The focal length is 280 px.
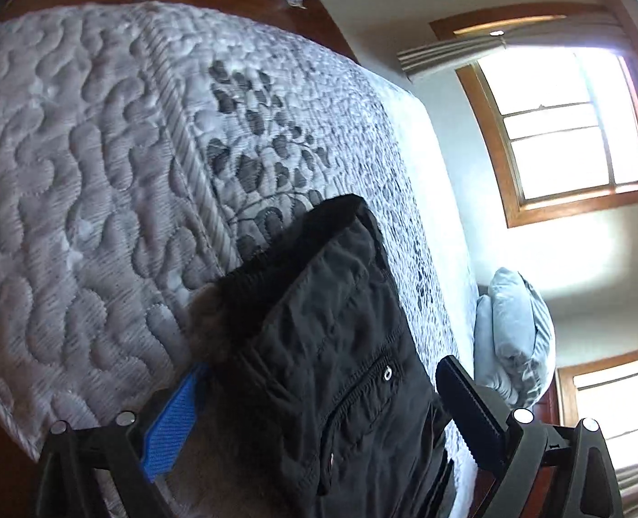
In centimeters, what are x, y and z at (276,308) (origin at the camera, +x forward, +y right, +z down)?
(11.6, -1.8, 2.1)

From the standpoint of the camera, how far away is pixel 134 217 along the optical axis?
0.355 ft

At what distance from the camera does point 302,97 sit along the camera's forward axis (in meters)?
0.260

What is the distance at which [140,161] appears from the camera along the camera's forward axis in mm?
112

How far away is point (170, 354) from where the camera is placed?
11.1cm

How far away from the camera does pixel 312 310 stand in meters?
0.133

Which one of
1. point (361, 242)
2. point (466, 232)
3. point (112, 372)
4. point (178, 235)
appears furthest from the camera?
point (466, 232)

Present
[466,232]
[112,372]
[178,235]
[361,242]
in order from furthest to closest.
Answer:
1. [466,232]
2. [361,242]
3. [178,235]
4. [112,372]

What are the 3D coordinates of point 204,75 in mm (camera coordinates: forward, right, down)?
(144, -76, -123)

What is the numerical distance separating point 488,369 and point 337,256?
1188 mm

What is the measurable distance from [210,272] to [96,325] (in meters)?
0.068

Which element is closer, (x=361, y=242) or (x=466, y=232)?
(x=361, y=242)

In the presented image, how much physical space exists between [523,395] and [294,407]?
4.808 ft

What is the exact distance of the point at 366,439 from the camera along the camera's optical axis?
0.561 feet

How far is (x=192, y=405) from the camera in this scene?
88mm

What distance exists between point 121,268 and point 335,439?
152 millimetres

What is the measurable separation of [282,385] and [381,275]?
4.74 inches

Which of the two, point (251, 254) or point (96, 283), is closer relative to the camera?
point (96, 283)

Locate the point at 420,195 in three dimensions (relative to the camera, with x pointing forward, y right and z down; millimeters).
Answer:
(639, 246, -158)

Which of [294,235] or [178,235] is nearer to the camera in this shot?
[178,235]

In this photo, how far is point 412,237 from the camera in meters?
0.508

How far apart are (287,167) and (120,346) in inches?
6.56

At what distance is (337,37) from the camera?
1.356 meters
